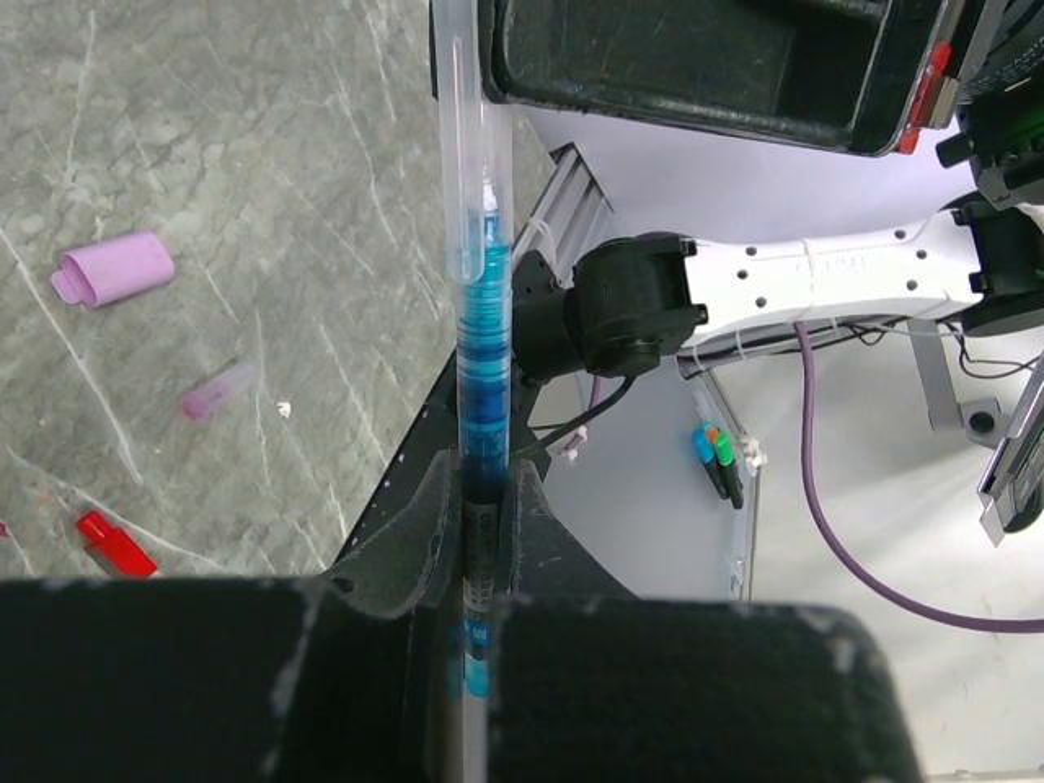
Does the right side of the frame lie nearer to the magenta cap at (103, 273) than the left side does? No
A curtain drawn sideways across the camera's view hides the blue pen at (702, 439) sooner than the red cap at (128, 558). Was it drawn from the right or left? Right
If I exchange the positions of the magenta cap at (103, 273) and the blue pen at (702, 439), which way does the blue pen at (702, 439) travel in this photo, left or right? Left
